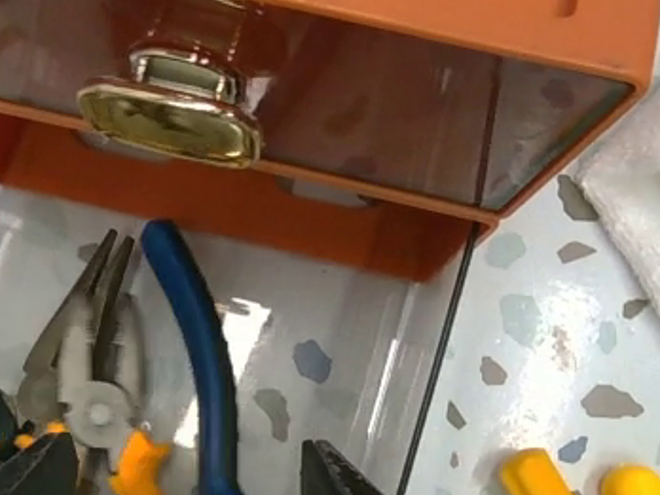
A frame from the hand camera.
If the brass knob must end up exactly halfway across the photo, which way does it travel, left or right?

Right.

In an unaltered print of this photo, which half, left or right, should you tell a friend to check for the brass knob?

Left.

